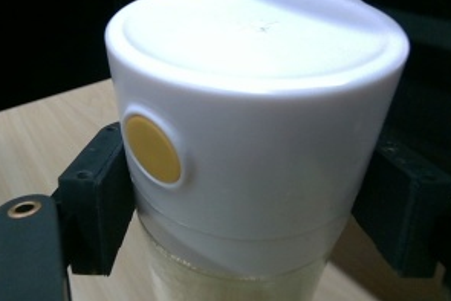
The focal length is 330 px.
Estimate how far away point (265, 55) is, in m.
0.06
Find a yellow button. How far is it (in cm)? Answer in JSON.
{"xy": [152, 147], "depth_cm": 6.5}
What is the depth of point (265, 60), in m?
0.06
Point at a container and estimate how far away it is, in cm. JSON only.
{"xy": [251, 158], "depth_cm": 5.8}
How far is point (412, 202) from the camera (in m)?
0.07
